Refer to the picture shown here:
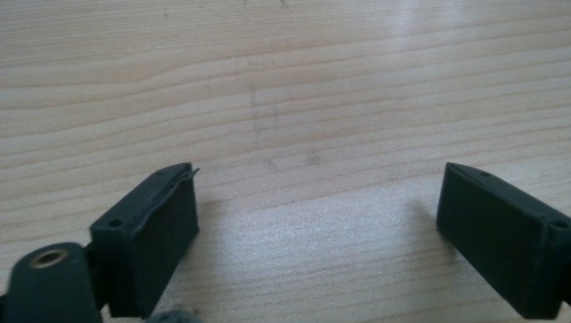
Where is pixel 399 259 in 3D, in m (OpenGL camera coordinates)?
(0.040, -0.034, -0.102)

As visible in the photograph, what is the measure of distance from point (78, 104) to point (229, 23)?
83 mm

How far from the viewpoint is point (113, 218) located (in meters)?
0.062

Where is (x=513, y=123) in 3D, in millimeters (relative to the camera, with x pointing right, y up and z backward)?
(99, 17, -125)

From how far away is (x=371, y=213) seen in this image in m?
0.109

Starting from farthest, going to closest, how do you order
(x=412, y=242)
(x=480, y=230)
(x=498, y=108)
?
(x=498, y=108) → (x=412, y=242) → (x=480, y=230)

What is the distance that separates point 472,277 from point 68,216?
14.7 centimetres

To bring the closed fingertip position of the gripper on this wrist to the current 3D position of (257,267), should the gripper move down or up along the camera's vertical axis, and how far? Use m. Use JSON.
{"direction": "down", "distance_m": 0.029}

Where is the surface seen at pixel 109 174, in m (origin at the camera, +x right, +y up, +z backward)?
(-0.071, -0.005, -0.117)

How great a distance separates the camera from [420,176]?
0.378 feet

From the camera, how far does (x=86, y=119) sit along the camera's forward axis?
0.423 feet

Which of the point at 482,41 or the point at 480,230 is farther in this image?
the point at 482,41

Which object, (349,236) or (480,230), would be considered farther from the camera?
(349,236)

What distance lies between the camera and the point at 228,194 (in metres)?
0.113

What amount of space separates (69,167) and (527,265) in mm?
153

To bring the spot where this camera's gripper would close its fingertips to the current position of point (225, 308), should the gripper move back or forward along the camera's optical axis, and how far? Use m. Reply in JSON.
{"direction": "back", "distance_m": 0.018}

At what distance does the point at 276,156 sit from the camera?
0.120m

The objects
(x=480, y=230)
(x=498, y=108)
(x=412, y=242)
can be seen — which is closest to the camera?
(x=480, y=230)

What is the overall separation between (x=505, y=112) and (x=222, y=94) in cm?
12.6

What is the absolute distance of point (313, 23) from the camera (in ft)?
0.504

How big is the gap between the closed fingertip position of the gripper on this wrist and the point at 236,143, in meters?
0.035

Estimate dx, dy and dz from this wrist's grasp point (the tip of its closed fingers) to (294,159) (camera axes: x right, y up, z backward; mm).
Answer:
(-6, 8, -6)

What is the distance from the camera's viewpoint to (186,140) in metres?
0.123

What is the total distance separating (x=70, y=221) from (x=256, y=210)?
7.0 centimetres

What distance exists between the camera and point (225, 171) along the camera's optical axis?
117mm

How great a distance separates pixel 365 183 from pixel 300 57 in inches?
2.77

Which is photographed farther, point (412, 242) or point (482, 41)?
point (482, 41)
